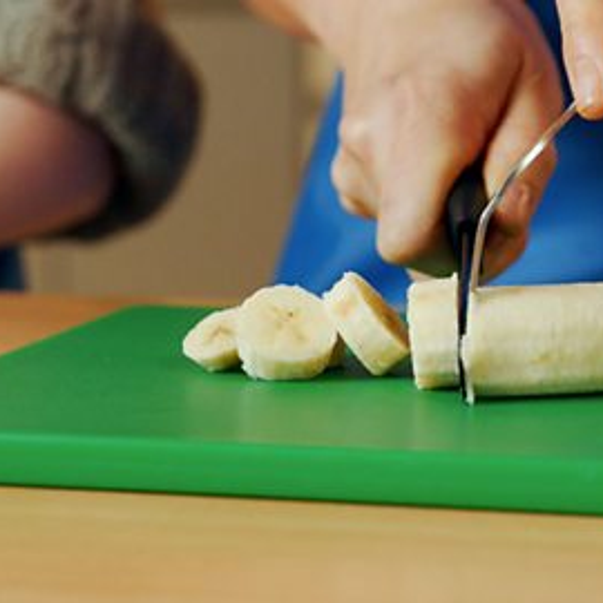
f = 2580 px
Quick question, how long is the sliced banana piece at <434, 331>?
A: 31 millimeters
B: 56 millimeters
A

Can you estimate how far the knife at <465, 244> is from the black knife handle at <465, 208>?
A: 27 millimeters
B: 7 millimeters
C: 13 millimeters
A

